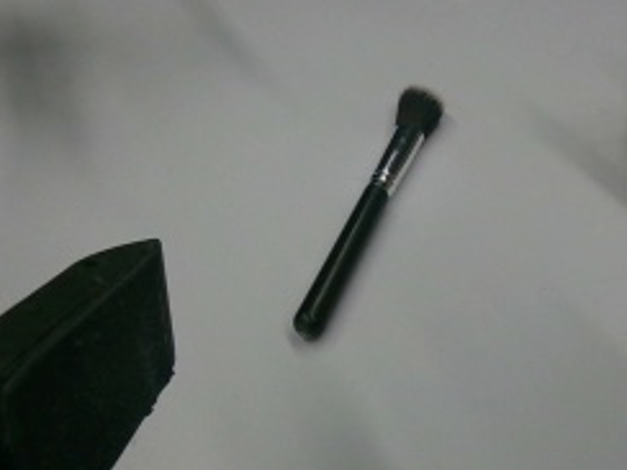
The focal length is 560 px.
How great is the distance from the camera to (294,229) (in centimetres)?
24.1

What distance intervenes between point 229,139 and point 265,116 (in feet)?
0.081

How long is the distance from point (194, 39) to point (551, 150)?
0.229 m

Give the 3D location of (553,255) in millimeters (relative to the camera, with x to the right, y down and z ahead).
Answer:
(97, 8, 215)

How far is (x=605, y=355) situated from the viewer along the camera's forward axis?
18.3cm

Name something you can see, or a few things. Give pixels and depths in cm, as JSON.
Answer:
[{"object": "brush", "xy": [368, 219], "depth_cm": 22.9}]

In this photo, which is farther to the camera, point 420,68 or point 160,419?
point 420,68

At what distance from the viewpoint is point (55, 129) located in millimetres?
307

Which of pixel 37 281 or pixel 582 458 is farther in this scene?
pixel 37 281

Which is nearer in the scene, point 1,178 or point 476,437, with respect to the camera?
point 476,437

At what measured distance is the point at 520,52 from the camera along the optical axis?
32.0 centimetres

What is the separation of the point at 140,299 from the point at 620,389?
0.166 metres

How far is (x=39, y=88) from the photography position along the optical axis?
33.5cm

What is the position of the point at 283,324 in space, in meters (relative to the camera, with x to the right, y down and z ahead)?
(-0.010, 0.033, 0.209)

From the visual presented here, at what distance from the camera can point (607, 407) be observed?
17.1 cm

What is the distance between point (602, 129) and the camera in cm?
26.4

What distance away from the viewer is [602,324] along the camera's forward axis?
0.627 feet

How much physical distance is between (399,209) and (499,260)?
1.96 inches
